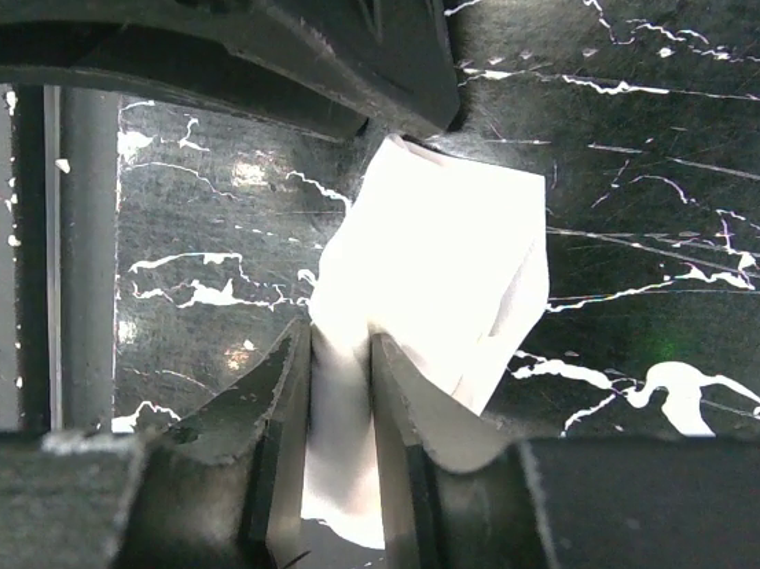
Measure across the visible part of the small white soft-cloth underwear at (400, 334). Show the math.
Physical span ~ 5.9 cm
Edge pixels: (313, 288), (497, 385)
Span in pixels = sqrt((497 - 313)**2 + (385 - 288)**2) = 208 px
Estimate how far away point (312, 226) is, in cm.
16.4
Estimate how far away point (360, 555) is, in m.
0.182
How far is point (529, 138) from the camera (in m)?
0.141
